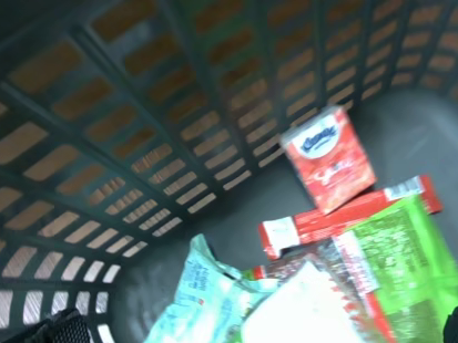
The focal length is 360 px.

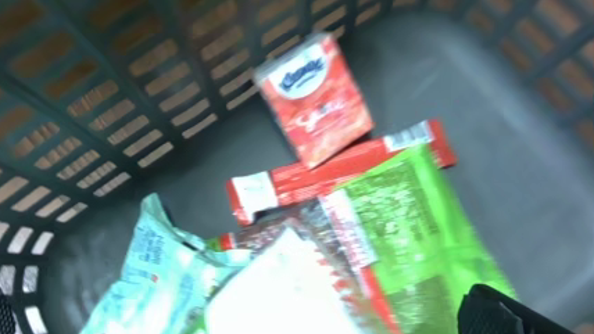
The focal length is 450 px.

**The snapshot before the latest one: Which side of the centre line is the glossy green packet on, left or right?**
right

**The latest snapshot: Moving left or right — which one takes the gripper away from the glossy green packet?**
left

